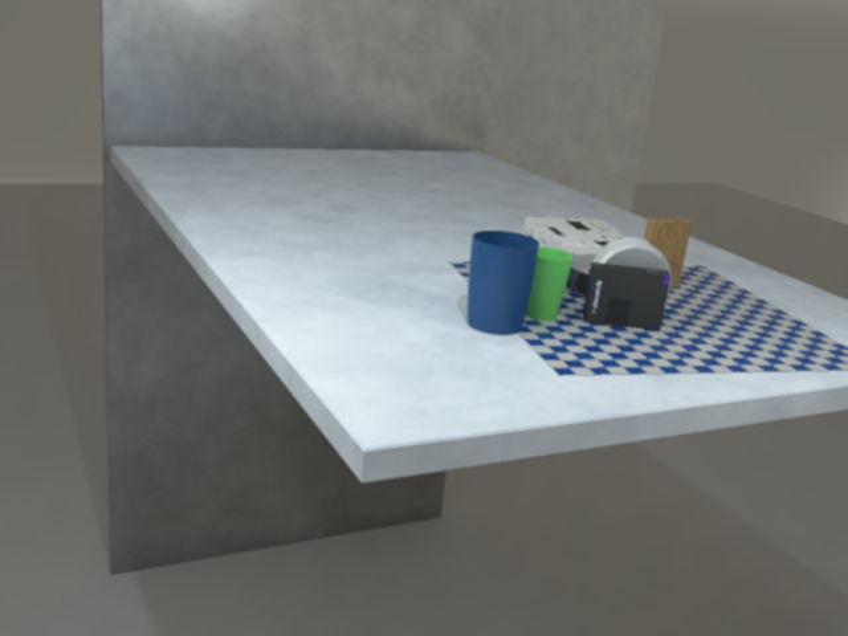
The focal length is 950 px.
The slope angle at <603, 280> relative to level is 90 deg.
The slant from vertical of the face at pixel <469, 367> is 90 deg.
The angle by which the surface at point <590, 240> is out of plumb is 88 deg.
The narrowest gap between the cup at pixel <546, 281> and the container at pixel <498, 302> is 1.0 cm.
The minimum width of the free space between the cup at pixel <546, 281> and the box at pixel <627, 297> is 2.2 cm.
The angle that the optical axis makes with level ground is 19 deg.
